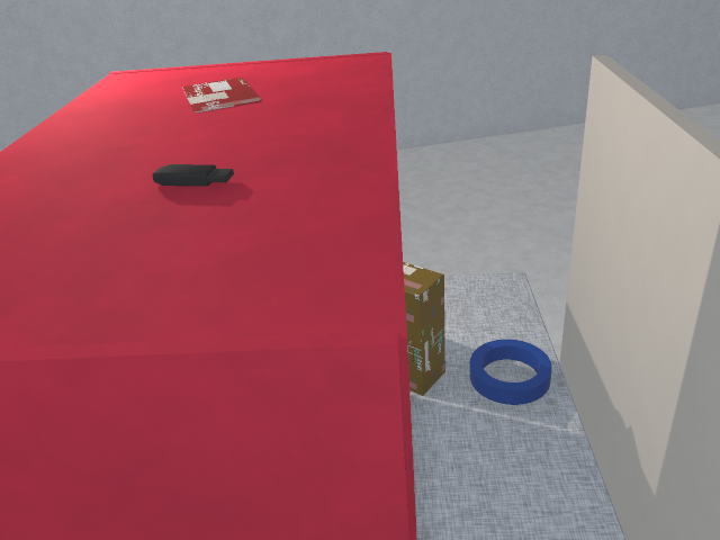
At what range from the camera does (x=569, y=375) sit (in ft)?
3.76

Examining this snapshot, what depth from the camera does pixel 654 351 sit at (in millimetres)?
757

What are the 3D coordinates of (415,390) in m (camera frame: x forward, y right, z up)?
(0.858, 0.074, -0.161)

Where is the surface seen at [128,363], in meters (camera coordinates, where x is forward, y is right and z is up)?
(0.241, -0.087, -0.035)

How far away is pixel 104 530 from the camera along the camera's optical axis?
0.29 meters

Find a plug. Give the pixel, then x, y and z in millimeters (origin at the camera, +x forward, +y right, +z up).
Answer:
(191, 174), at (371, -97, 55)

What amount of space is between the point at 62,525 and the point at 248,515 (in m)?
0.09

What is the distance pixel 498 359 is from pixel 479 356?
0.04 metres

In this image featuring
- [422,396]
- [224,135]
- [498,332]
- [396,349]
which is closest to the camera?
[396,349]

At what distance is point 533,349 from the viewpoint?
0.88 metres

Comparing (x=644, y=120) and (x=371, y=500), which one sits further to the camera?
(x=644, y=120)

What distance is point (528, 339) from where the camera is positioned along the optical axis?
0.94 metres

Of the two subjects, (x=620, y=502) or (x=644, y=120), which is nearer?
(x=644, y=120)

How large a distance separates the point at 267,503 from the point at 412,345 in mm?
552

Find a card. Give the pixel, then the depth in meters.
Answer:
(219, 95), 0.540 meters

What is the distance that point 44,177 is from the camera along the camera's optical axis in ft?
1.34

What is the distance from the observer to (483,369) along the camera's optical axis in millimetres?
855

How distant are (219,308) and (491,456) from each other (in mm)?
576

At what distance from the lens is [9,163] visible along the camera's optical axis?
0.43 metres
